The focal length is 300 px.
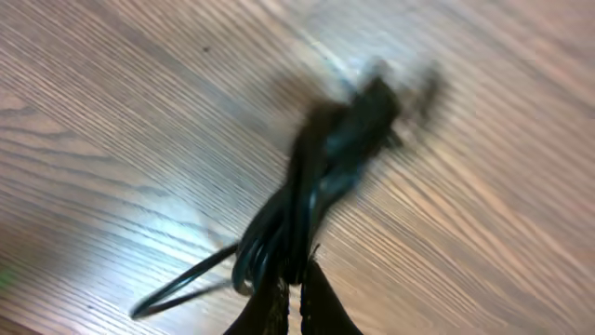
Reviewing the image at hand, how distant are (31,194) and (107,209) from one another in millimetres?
58

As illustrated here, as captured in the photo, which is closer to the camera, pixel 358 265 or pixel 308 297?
pixel 308 297

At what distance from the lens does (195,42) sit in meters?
0.213

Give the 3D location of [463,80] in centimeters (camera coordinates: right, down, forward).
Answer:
(12.8, -6.8, 23.2)

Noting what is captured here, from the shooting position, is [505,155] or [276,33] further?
[505,155]

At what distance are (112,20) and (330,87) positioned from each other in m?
0.160

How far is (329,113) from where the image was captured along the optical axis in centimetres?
23.3

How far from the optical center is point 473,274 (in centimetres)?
28.3

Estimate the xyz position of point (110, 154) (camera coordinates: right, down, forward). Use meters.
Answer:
(-0.145, -0.010, 0.231)

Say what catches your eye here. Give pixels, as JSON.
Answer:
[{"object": "cables", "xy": [324, 172]}]

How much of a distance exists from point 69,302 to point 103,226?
0.278ft

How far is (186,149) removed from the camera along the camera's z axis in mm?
234

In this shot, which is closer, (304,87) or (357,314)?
(304,87)

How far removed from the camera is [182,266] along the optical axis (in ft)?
0.857

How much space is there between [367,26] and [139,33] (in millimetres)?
161

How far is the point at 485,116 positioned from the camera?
0.241 meters

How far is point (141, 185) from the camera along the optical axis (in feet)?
0.786

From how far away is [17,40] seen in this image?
0.207 meters
